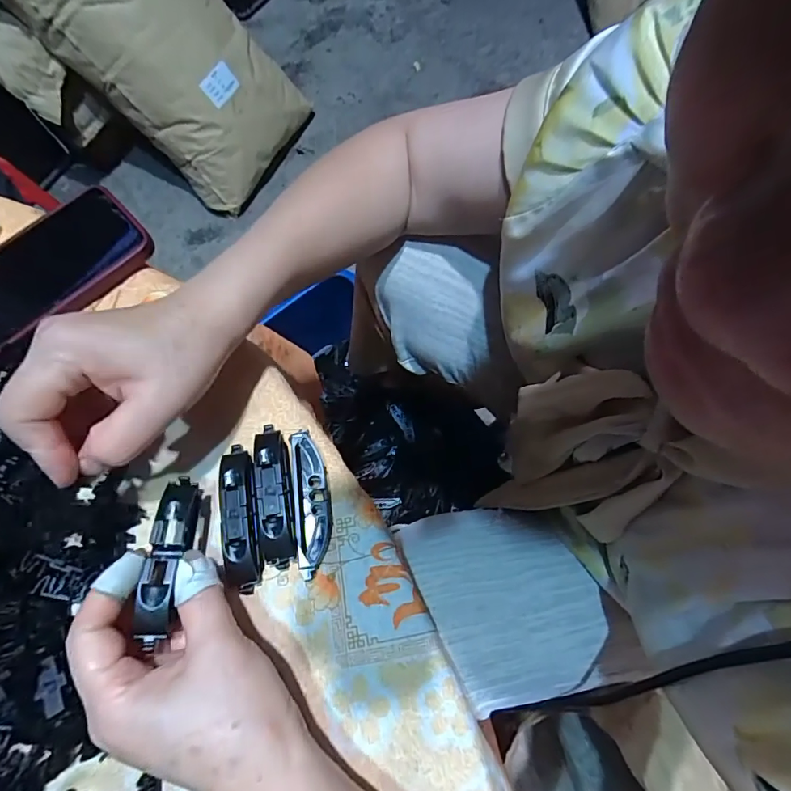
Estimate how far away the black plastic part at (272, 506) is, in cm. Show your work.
Opposite edges: (267, 425), (279, 568)
True span ~ 8.2 cm
Apparent span = sqrt((279 - 267)**2 + (568 - 425)**2) = 144 px
Focal length ~ 460 px
Distance from the camera = focal length * true span / apparent span = 460 * 8.2 / 144 = 26.2 cm
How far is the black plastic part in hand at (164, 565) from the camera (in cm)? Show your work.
Opposite edges: (186, 477), (145, 650)
True span ~ 8.8 cm
Apparent span = sqrt((186 - 145)**2 + (650 - 477)**2) = 178 px
Distance from the camera = focal length * true span / apparent span = 460 * 8.8 / 178 = 22.7 cm
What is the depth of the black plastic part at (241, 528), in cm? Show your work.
Opposite edges: (232, 446), (246, 593)
True span ~ 8.3 cm
Apparent span = sqrt((246 - 232)**2 + (593 - 446)**2) = 148 px
Distance from the camera = focal length * true span / apparent span = 460 * 8.3 / 148 = 25.8 cm
